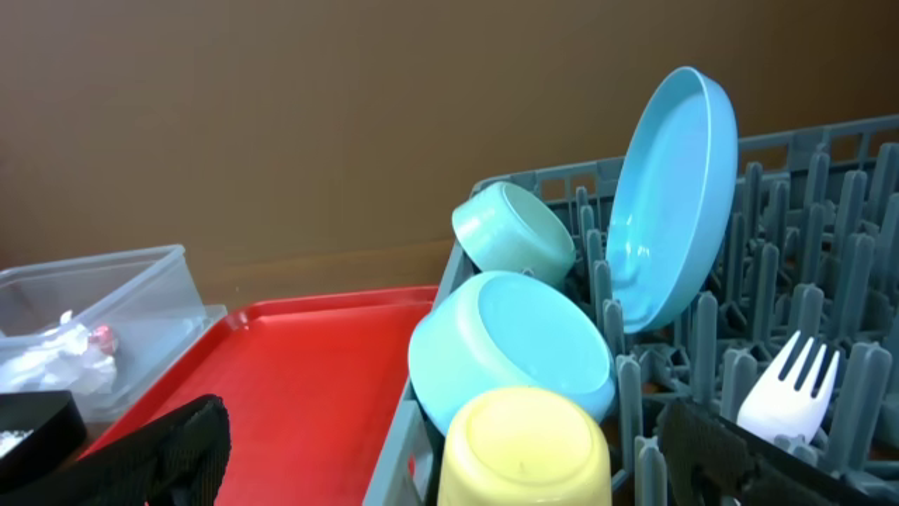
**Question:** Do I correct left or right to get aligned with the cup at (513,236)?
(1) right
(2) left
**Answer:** 1

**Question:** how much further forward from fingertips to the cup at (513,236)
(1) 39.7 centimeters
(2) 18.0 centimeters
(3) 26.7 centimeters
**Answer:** 3

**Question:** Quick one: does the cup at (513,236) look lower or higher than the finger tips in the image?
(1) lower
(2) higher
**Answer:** 2

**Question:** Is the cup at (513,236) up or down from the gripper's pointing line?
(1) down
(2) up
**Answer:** 1

